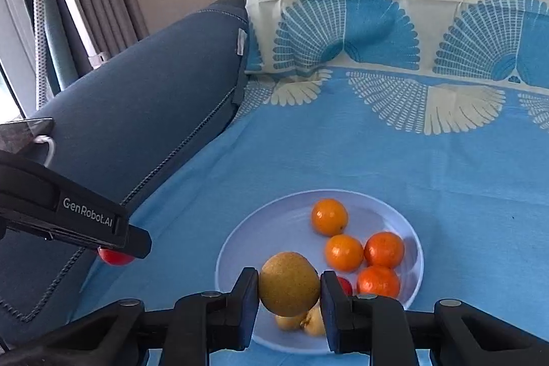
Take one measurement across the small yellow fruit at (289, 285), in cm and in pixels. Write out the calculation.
Physical span ≈ 2.3 cm
Opposite edges: (289, 252), (289, 316)
Apparent span = 316 − 252 = 64 px
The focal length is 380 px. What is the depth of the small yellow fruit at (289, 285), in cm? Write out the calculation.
Distance = focal length × physical span ÷ apparent span = 380 × 2.3 ÷ 64 = 13.7 cm
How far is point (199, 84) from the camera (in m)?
0.571
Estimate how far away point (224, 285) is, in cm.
34.5
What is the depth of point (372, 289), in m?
0.310
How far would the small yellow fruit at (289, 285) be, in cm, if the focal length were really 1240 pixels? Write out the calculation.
Distance = focal length × physical span ÷ apparent span = 1240 × 2.3 ÷ 64 = 44.6 cm
